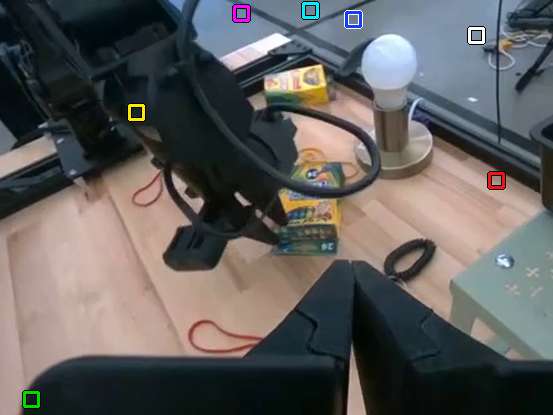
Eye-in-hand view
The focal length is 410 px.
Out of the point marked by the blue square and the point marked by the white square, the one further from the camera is the point marked by the blue square.
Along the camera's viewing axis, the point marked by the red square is 0.43 m out.
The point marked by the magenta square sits 3.31 m from the camera.
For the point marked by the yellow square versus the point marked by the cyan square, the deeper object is the point marked by the cyan square.
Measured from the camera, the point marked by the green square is 0.04 m away.
